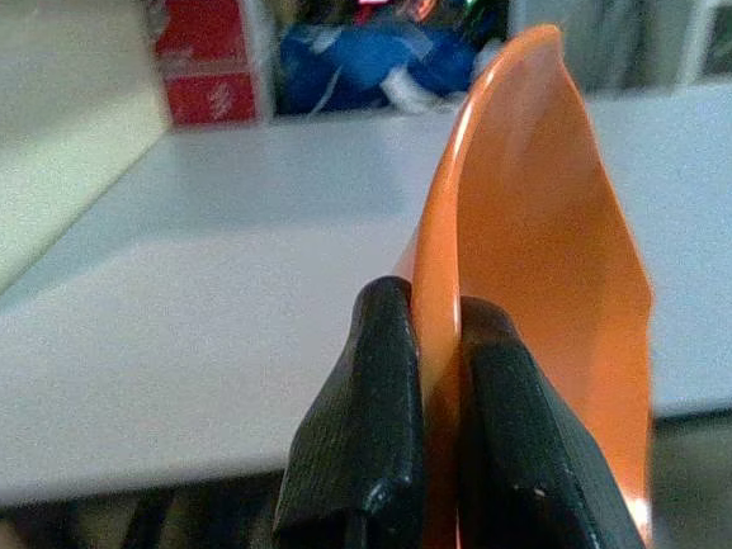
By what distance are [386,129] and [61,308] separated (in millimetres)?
551

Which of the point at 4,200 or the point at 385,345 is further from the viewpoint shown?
the point at 4,200

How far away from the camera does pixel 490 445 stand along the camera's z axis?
6.0 cm

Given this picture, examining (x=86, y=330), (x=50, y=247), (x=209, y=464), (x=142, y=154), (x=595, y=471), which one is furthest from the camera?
(x=142, y=154)

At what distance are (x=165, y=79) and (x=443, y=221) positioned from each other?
889mm

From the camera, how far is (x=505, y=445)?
5.9cm

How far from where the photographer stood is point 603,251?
0.638ft

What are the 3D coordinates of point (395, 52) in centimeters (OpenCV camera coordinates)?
(5.4, -40.8, 94.6)

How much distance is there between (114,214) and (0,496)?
0.33 meters

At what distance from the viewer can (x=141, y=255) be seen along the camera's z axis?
0.44 metres

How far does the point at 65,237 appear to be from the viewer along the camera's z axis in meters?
0.49

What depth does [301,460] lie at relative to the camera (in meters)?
0.06

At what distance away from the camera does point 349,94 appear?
0.94m

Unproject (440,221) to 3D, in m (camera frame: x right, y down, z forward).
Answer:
(0.012, -0.008, 0.082)

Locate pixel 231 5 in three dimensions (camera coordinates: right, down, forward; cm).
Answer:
(-21.2, -42.5, 82.2)

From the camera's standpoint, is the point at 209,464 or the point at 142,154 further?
the point at 142,154

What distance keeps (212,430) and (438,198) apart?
219 millimetres

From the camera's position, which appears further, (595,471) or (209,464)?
(209,464)

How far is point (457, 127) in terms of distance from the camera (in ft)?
0.30

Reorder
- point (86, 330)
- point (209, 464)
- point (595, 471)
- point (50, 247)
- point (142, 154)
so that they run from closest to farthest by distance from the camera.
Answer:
1. point (595, 471)
2. point (209, 464)
3. point (86, 330)
4. point (50, 247)
5. point (142, 154)

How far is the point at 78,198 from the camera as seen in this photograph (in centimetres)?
54.5

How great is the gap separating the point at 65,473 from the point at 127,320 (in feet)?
0.39
